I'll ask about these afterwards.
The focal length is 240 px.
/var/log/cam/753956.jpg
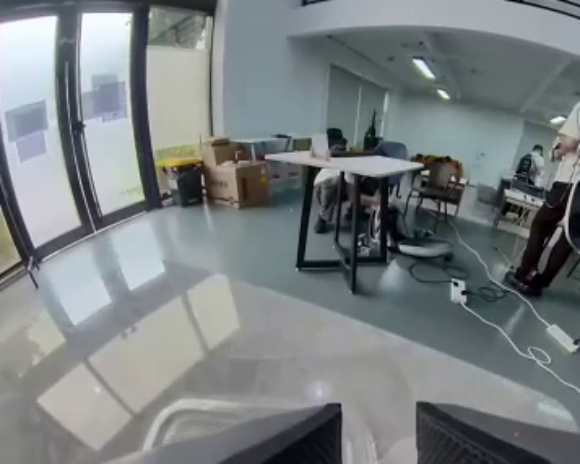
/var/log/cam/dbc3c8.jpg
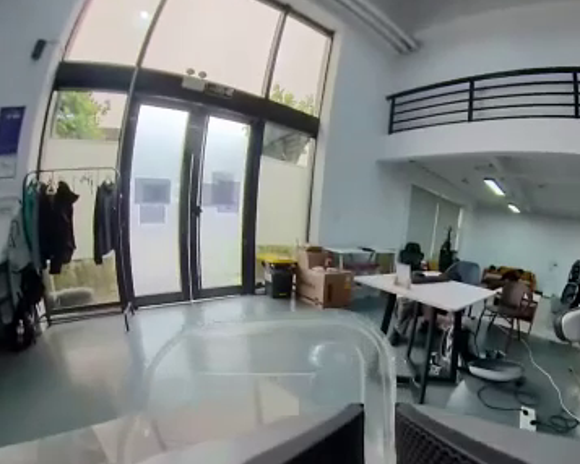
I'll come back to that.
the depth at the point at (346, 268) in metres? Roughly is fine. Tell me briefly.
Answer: Roughly 3.4m from the viewpoint.
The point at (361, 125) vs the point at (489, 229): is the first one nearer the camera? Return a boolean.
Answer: True
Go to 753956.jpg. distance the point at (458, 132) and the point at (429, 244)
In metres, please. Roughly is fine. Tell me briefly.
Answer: Around 5.1m, point to point.
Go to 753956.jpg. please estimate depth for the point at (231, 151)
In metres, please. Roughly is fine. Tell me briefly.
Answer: The depth is 3.1m.
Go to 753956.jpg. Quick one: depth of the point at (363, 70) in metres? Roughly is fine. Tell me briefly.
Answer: 4.8m from the camera.
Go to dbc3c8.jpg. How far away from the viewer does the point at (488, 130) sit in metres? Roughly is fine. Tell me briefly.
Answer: Approximately 2.5m.
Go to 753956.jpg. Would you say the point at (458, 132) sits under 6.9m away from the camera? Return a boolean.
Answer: True
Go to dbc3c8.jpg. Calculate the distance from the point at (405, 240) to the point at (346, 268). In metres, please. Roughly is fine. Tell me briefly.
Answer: Close to 2.1m.
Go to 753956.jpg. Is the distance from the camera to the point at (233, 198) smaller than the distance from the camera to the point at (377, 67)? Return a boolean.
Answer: True
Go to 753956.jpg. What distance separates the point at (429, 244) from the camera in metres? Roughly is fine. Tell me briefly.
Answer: 1.7m from the camera.
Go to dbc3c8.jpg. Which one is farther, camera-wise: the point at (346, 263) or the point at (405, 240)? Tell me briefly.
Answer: The point at (405, 240), by depth.
